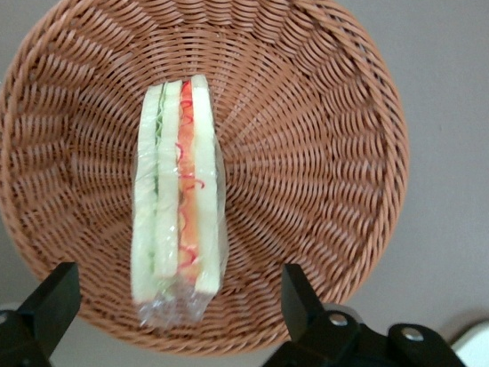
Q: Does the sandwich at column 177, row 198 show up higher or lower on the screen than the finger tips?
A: Higher
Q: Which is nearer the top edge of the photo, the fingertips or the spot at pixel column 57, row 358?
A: The fingertips
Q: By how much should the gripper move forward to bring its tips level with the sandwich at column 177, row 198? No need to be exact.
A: Roughly 0.04 m
